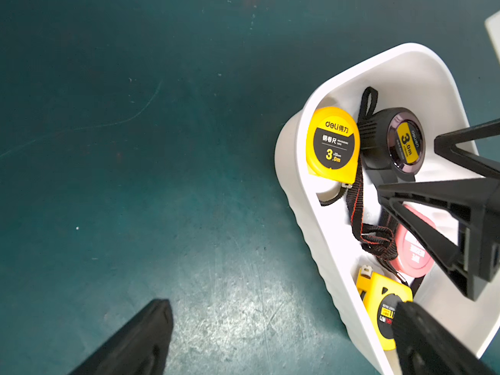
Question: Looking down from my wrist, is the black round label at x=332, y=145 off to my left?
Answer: Nope.

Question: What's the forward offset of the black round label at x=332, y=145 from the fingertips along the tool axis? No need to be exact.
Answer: Approximately 5 in.

